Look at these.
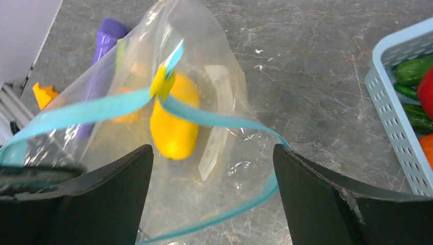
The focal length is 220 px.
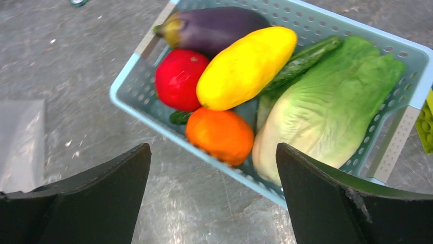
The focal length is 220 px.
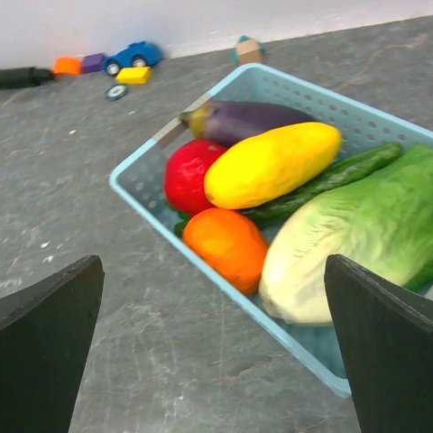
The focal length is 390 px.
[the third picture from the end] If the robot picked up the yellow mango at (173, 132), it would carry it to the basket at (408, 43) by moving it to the right in the frame.
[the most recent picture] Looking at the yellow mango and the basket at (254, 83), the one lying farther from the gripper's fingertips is the basket.
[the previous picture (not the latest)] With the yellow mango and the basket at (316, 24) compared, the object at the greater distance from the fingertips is the basket.
